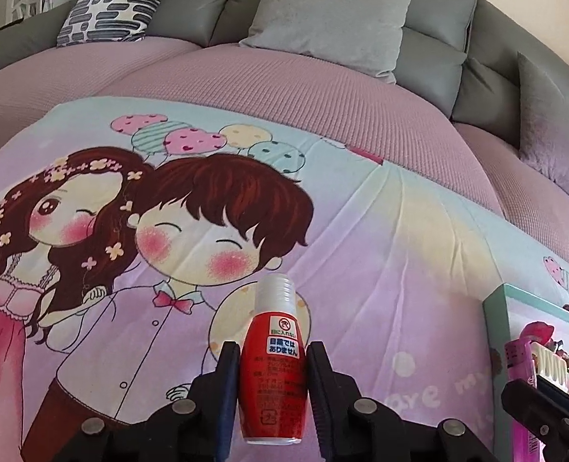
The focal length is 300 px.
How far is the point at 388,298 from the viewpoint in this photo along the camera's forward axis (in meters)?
0.21

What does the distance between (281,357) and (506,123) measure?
102.3cm

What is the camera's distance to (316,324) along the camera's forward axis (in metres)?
0.18

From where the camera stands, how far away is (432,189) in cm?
34.0

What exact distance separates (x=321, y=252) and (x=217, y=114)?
240mm

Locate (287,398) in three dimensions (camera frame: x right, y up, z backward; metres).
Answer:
(0.002, -0.058, -0.092)

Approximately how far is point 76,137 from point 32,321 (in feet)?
0.73

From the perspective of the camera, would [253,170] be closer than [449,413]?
No

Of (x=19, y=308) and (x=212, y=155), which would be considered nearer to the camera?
(x=19, y=308)

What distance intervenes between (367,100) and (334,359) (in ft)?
1.64

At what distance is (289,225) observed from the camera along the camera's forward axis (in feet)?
0.76

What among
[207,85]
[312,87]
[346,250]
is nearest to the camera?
[346,250]

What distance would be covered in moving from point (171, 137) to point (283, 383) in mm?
271

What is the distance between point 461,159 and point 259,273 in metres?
0.47

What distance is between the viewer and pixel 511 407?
99 mm

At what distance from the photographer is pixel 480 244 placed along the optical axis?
0.29 metres

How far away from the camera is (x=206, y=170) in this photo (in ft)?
0.84

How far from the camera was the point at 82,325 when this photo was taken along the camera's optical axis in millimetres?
145

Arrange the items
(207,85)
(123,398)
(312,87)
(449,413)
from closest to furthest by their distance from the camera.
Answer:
(123,398)
(449,413)
(207,85)
(312,87)

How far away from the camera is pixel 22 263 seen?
0.16m

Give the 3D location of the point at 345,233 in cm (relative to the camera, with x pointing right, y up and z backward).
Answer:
(5.0, -0.1, -24.2)

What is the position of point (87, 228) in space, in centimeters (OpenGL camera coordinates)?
(-14.7, 0.7, -19.0)

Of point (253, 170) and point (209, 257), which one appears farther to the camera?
point (253, 170)
